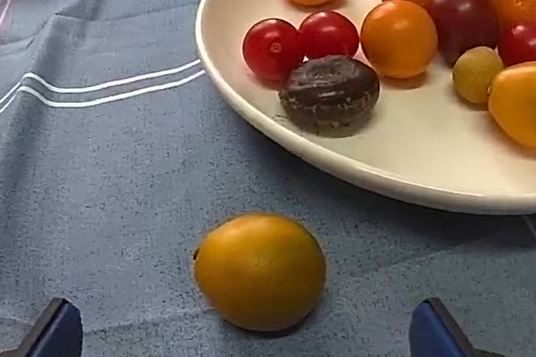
- What's the depth of the yellow-orange citrus fruit in this frame? Answer in a sentence.
- The yellow-orange citrus fruit sits about 14.3 cm away.
- will need to grip the yellow-orange citrus fruit, how wide is it
Tell me briefly.
- Roughly 3.9 cm.
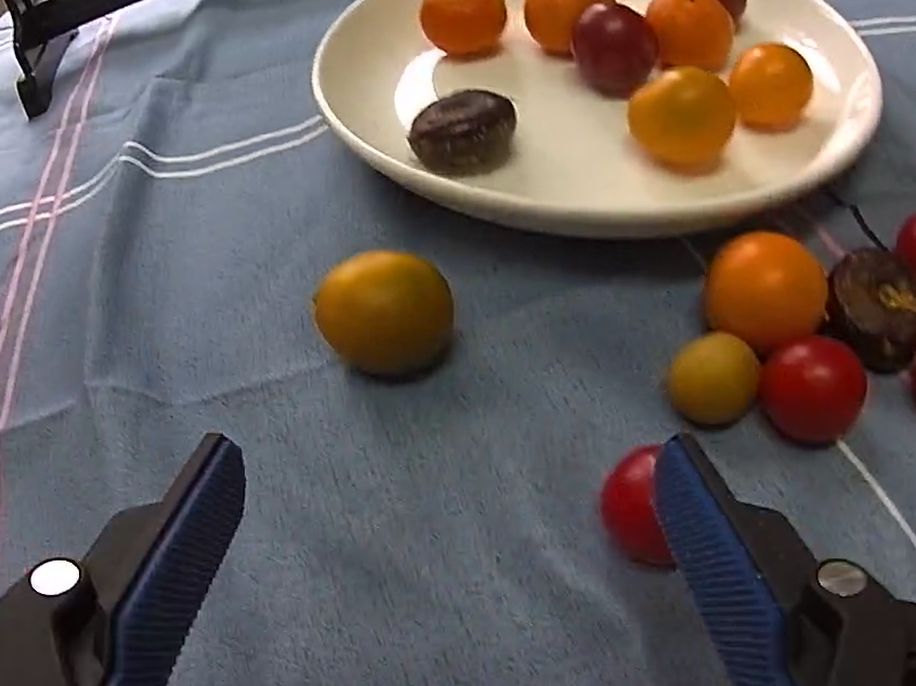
- What's the depth of the white plate in this frame? Answer in a sentence.
- The white plate sits about 20.9 cm away.
- will need to grip the yellow-orange fruit, how wide is it
Tell me briefly.
- Roughly 4.2 cm.
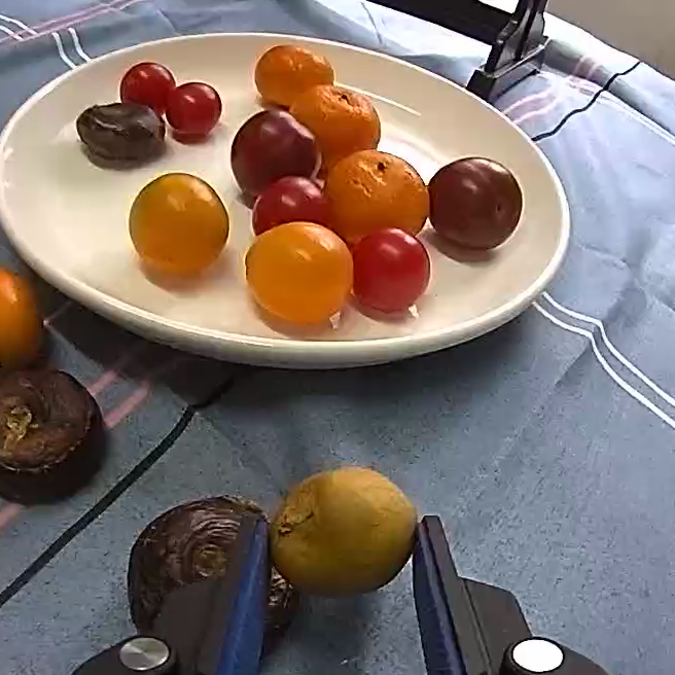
- What's the depth of the small yellow fruit in this frame? Answer in a sentence.
- The small yellow fruit sits about 11.0 cm away.
- will need to grip the small yellow fruit, how wide is it
Tell me briefly.
- Roughly 2.7 cm.
